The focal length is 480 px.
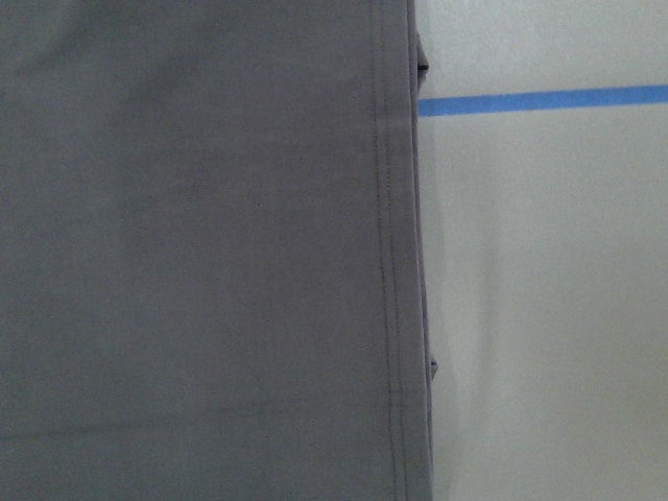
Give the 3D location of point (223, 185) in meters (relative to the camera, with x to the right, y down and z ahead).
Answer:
(-0.065, -0.037, 0.280)

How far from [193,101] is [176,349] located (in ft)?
0.478

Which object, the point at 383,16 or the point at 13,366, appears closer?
the point at 383,16

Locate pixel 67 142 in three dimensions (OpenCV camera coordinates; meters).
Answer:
(-0.162, -0.065, 0.292)

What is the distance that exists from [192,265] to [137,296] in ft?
0.129

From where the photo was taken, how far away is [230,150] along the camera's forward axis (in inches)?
11.04

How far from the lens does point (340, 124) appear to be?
0.274m

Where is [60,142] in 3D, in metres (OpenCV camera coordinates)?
(-0.167, -0.065, 0.292)

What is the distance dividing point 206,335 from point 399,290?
11.5 centimetres

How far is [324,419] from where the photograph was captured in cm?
27.5

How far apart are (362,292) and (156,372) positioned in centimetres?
13.0

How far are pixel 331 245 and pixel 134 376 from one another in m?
0.140

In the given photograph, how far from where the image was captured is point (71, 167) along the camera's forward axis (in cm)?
29.1

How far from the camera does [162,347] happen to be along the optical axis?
11.17 inches

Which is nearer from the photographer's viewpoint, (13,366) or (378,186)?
(378,186)

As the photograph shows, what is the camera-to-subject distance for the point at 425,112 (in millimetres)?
275

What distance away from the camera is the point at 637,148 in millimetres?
263

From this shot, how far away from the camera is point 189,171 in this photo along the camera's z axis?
283mm

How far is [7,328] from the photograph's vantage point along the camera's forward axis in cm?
29.4

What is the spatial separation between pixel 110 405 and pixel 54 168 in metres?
0.146
